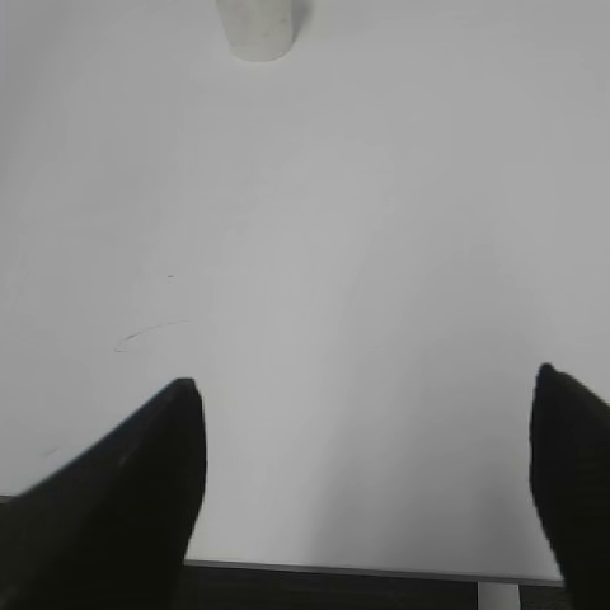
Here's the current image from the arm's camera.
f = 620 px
Along where the gripper points, the separation between its tips and the paper cup at column 258, row 28 is 43.1 cm.
To be aimed dead at the paper cup at column 258, row 28, I should move in my camera view up.
The side offset from the fingertips to the paper cup at column 258, row 28 works out to 7.7 cm to the left.
